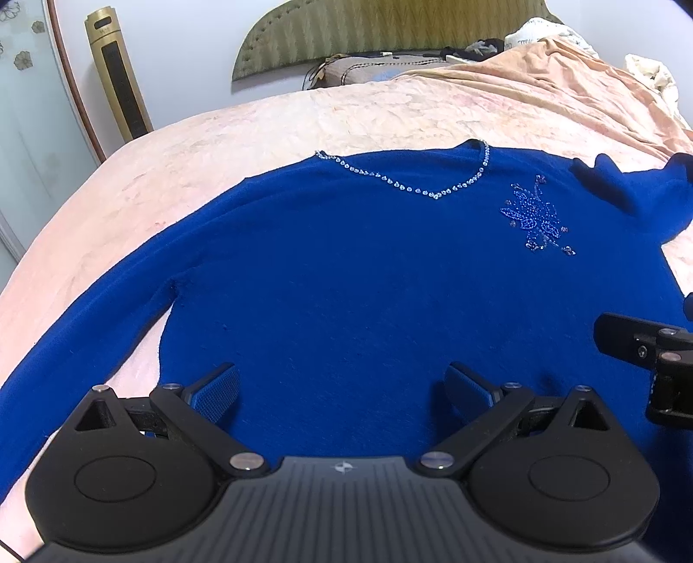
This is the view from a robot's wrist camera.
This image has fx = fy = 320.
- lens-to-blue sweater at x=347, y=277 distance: 0.225 meters
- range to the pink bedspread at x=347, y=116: 0.475 meters
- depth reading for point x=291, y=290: 0.223 meters
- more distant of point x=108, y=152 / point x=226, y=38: point x=108, y=152
